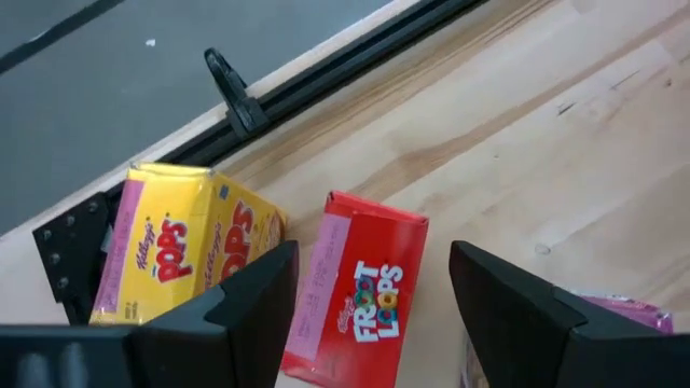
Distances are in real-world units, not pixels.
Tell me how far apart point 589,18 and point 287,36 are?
117.5 cm

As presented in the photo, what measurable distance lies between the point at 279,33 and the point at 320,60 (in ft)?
3.771

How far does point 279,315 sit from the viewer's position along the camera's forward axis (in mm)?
84

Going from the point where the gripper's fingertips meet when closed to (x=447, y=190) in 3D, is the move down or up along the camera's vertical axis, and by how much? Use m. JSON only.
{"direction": "up", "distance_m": 0.024}

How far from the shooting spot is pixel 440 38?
0.276 m

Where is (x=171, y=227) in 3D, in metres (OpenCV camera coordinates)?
(-0.072, 0.013, 0.142)

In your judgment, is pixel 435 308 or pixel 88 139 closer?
pixel 435 308

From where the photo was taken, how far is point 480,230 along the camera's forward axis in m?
0.247

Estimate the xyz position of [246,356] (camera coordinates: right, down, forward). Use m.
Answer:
(-0.019, 0.030, 0.064)

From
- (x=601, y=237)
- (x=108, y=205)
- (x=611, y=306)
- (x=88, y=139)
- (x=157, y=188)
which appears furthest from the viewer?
(x=88, y=139)

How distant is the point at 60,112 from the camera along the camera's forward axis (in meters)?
1.327

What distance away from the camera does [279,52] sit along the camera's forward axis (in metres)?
1.263

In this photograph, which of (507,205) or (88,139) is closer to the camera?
(507,205)

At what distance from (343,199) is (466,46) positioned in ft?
0.659

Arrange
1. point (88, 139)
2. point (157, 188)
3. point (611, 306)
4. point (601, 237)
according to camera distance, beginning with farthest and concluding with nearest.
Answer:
1. point (88, 139)
2. point (601, 237)
3. point (157, 188)
4. point (611, 306)

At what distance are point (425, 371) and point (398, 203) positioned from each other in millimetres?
116

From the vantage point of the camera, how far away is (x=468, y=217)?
24.9 centimetres

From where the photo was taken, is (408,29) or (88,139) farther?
(88,139)

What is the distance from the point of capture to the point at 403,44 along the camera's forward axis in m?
0.273

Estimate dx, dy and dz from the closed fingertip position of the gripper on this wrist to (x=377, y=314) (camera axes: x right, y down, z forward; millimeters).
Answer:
(2, 26, 24)

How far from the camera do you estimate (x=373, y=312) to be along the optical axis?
0.133 metres

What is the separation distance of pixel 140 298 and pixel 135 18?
5.341ft

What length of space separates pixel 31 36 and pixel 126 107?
0.577 meters

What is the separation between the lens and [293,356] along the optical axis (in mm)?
134

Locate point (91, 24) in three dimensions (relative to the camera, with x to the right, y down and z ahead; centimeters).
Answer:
(-103.5, -69.6, 139.3)

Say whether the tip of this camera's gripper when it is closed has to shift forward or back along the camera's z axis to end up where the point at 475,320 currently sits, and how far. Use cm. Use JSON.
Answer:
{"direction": "back", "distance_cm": 2.1}

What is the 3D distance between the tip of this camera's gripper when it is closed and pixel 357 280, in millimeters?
30
